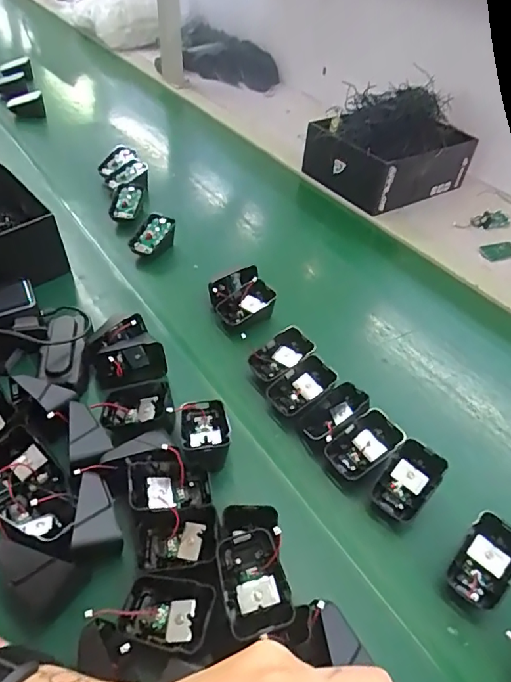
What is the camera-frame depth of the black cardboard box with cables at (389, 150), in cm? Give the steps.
Edge pixels: (304, 148), (476, 148)
True size parallel to the image plane ≈ 30.0 cm
Apparent size = 476 − 304 = 172 px
Focal length ≈ 490 px
Depth = focal length × true size ÷ apparent size = 490 × 30.0 ÷ 172 = 85.5 cm
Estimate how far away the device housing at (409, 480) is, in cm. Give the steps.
Edge pixels: (429, 448), (385, 514)
True size parallel to the image plane ≈ 7.1 cm
Apparent size = √((429 − 385)² + (514 − 448)²) = 79 px
Depth = focal length × true size ÷ apparent size = 490 × 7.1 ÷ 79 = 44.0 cm
